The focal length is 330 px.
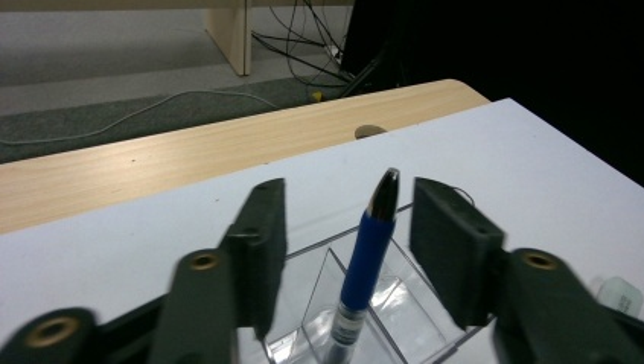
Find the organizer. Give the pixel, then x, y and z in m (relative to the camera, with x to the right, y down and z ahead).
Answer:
(395,302), at (0.052, 0.086, 0.236)

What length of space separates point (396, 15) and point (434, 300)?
1193 mm

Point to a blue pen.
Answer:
(367, 250)

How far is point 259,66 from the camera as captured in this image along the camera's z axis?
1776 mm

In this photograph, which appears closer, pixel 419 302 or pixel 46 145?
pixel 419 302

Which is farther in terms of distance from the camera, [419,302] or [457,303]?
[419,302]

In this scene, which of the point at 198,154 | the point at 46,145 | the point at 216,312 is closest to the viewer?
the point at 216,312

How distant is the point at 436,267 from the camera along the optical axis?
0.286 ft

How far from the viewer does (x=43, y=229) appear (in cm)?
23.0

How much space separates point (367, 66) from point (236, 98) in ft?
2.023

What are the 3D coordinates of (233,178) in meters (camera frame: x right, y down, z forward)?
(-0.078, -0.003, 0.293)

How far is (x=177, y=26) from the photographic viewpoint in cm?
192.4

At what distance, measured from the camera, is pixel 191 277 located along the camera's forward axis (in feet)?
0.211

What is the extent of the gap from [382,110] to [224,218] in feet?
0.914

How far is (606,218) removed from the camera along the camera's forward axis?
0.342 meters

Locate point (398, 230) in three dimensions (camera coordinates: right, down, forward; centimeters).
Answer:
(6.5, 4.2, 28.3)

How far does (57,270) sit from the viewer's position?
21.3 cm

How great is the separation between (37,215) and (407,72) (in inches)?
48.65

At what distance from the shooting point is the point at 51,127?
122.5cm
